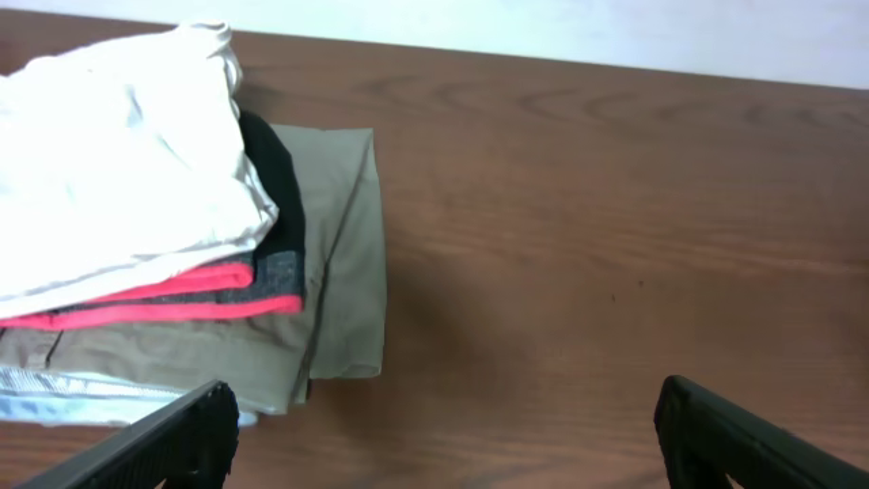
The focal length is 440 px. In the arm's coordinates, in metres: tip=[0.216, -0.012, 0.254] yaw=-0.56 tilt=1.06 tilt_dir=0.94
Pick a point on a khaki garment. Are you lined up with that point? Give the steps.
Khaki garment: at (266, 352)
Going straight down, the gripper lands: below the picture
Gap right in the picture ≈ -0.093 m
Gap up in the picture ≈ 0.087 m
Picture right, in the arm's axes = (cos(yaw), sin(yaw)) = (cos(-0.56), sin(-0.56)) = (0.847, -0.531)
Picture up, in the arm's axes = (-sin(yaw), cos(yaw)) = (0.531, 0.847)
Move = gap right · picture right + gap up · picture up = -0.093 · (0.847, -0.531) + 0.087 · (0.531, 0.847) = (-0.033, 0.123) m
New position = tip + move = (0.216, -0.012) + (-0.033, 0.123) = (0.183, 0.111) m
Distance to move = √((-0.033)² + 0.123²) = 0.127 m
Lined up (within 0.02 m)? 0.127 ≥ 0.02, so no
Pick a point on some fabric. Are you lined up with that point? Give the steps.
Fabric: at (273, 292)
Going straight down, the gripper lands: below the picture
Gap right in the picture ≈ -0.094 m
Gap up in the picture ≈ 0.127 m
Picture right, in the arm's axes = (cos(yaw), sin(yaw)) = (cos(-0.56), sin(-0.56)) = (0.847, -0.531)
Picture up, in the arm's axes = (-sin(yaw), cos(yaw)) = (0.531, 0.847)
Move = gap right · picture right + gap up · picture up = -0.094 · (0.847, -0.531) + 0.127 · (0.531, 0.847) = (-0.012, 0.157) m
New position = tip + move = (0.216, -0.012) + (-0.012, 0.157) = (0.204, 0.145) m
Distance to move = √((-0.012)² + 0.157²) = 0.157 m
Lined up (within 0.02 m)? 0.157 ≥ 0.02, so no
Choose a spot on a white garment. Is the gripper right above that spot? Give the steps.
White garment: at (133, 198)
Going straight down, the gripper lands: below the picture
Gap right in the picture ≈ -0.177 m
Gap up in the picture ≈ 0.154 m
Picture right, in the arm's axes = (cos(yaw), sin(yaw)) = (cos(-0.56), sin(-0.56)) = (0.847, -0.531)
Picture up, in the arm's axes = (-sin(yaw), cos(yaw)) = (0.531, 0.847)
Move = gap right · picture right + gap up · picture up = -0.177 · (0.847, -0.531) + 0.154 · (0.531, 0.847) = (-0.068, 0.224) m
New position = tip + move = (0.216, -0.012) + (-0.068, 0.224) = (0.148, 0.212) m
Distance to move = √((-0.068)² + 0.224²) = 0.234 m
Lined up (within 0.02 m)? 0.234 ≥ 0.02, so no
